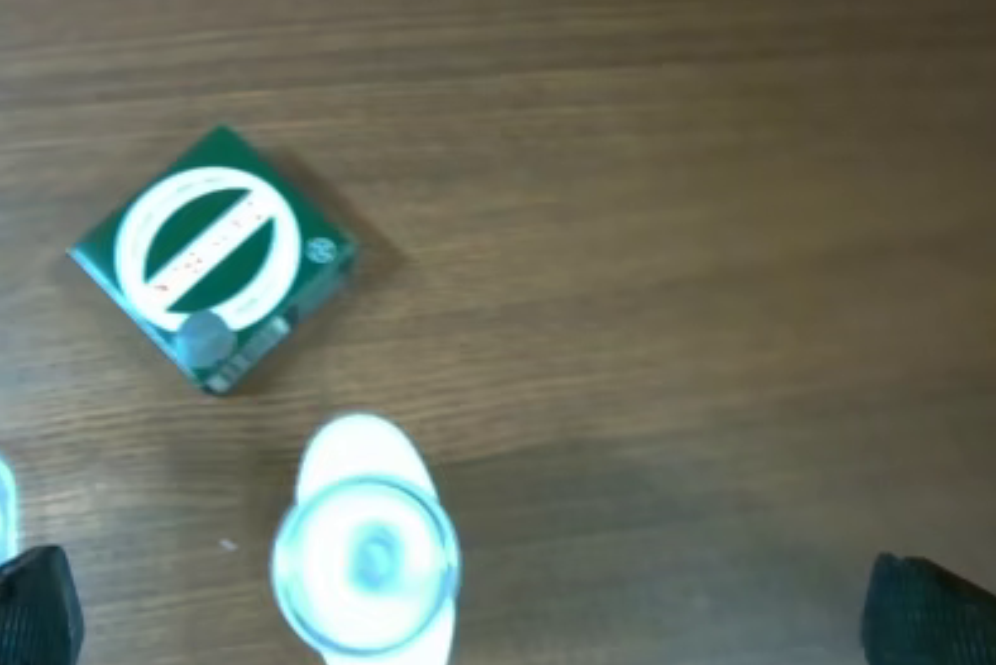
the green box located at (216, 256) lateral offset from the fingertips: left by 0.088 m
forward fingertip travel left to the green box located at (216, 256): 0.166 m
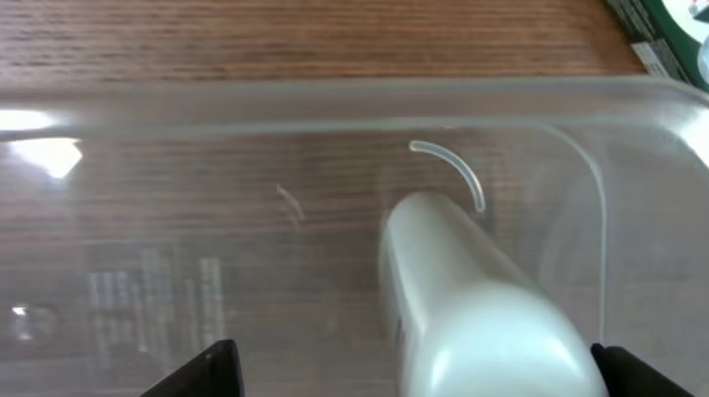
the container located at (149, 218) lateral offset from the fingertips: left by 0.084 m
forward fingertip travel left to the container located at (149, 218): 0.066 m
